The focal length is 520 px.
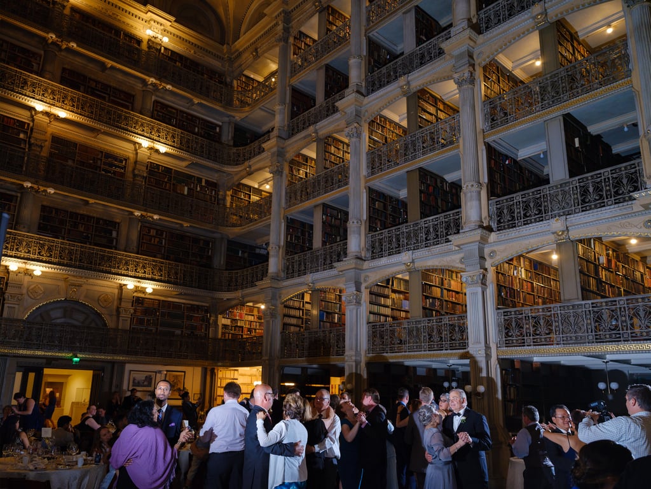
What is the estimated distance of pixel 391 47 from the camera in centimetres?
1443

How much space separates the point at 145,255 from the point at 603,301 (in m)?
12.5

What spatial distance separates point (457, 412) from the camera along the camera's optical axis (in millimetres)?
4543

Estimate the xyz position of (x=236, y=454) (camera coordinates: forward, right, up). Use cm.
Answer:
(441, -75, -176)

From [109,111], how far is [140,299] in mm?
5580

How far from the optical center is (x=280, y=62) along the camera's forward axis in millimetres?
16500

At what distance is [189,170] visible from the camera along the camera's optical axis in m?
17.6

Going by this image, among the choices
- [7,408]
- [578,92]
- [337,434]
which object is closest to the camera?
[337,434]

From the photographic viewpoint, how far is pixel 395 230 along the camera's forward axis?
12.0 metres

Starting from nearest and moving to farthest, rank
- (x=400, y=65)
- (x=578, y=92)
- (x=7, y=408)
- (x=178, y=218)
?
1. (x=7, y=408)
2. (x=578, y=92)
3. (x=400, y=65)
4. (x=178, y=218)

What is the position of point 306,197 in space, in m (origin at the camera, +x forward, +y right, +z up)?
(14.80, -0.55, 1.32)

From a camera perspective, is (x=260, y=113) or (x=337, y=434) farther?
(x=260, y=113)

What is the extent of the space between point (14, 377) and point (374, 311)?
912 cm

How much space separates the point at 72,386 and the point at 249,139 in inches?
399

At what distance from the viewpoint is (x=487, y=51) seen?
10.8 m

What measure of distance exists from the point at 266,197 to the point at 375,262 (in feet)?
18.4

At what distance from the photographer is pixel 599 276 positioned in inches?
401

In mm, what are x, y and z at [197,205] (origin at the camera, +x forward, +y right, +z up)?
(16828, -4121, 1258)

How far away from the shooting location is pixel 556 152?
31.2 feet

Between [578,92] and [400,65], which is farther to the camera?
[400,65]

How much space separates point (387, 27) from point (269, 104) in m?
5.31

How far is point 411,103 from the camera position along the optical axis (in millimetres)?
12484
